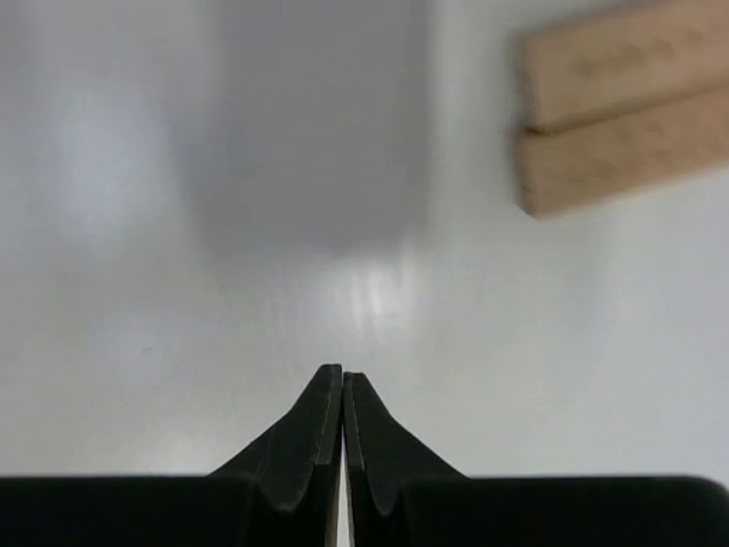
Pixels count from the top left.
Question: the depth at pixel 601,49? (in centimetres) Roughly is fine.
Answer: 15cm

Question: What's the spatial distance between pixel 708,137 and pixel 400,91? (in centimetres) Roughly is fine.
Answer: 9cm

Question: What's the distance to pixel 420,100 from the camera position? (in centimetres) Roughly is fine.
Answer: 17cm

